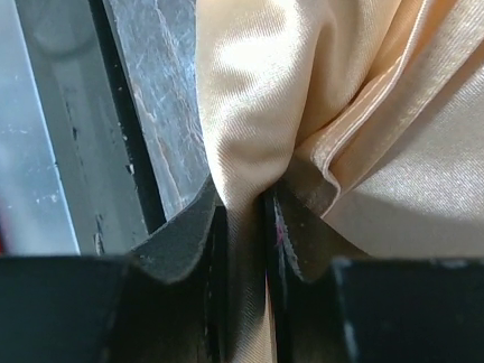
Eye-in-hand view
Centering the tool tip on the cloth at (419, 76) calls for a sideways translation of 4.1 cm to the right.
